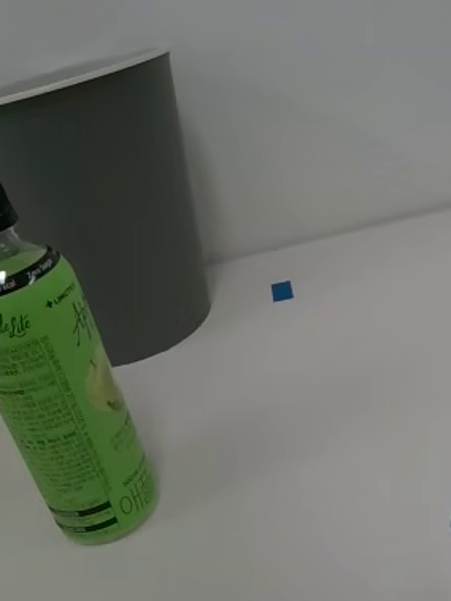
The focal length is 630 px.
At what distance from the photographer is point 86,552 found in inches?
13.72

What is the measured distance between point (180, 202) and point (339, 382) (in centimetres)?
19.6

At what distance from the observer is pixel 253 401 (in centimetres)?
44.2

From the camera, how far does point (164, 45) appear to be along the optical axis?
0.587m

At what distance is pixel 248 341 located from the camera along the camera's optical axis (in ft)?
1.708

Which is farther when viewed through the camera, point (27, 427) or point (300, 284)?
point (300, 284)

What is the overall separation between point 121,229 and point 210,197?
200 millimetres

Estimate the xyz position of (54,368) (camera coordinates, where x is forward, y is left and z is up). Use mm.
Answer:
(301, 83, -33)

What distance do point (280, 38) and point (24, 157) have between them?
28.6cm

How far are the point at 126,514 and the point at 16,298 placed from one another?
0.467 feet

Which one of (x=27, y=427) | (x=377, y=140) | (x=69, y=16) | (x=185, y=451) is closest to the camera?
(x=27, y=427)

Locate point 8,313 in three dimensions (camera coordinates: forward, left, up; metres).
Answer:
(0.284, 0.099, -0.006)

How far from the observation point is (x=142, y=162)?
1.532 ft

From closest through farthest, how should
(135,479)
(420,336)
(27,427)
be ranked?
(27,427), (135,479), (420,336)

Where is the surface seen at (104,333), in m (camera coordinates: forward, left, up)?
(0.514, 0.100, -0.028)

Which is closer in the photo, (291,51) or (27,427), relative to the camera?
(27,427)

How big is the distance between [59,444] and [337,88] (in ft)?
1.488

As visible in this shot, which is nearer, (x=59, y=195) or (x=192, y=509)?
(x=192, y=509)

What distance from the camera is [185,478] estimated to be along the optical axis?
38.6cm

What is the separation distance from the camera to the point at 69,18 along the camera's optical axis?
1.875 feet

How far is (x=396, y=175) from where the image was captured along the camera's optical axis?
659mm

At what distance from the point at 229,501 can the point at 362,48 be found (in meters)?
0.448

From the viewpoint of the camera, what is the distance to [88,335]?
0.315 meters
